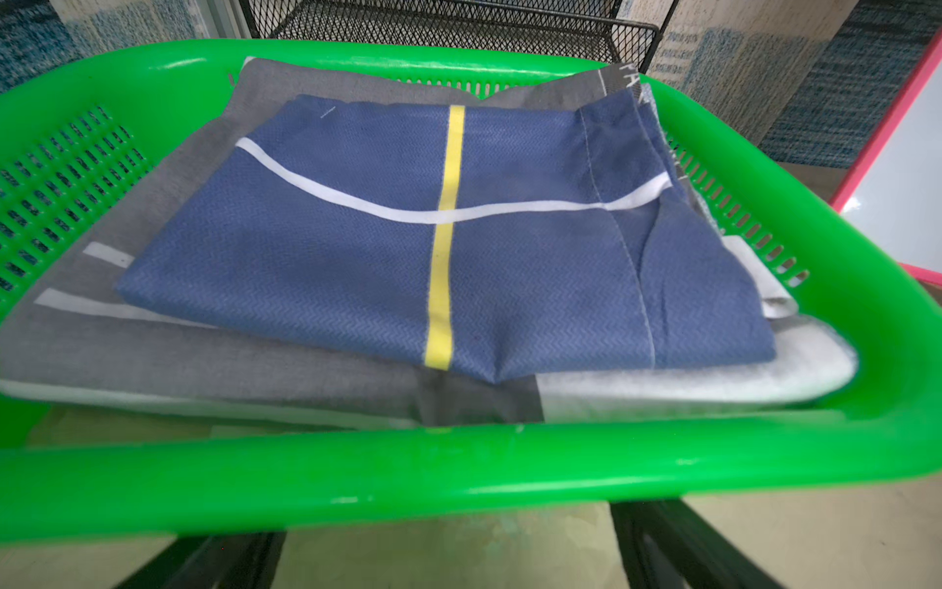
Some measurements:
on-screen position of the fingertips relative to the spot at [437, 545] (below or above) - Above.
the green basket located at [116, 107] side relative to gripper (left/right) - Left.
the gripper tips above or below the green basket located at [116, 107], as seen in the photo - Below.
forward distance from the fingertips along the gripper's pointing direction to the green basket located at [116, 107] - 13.2 cm.
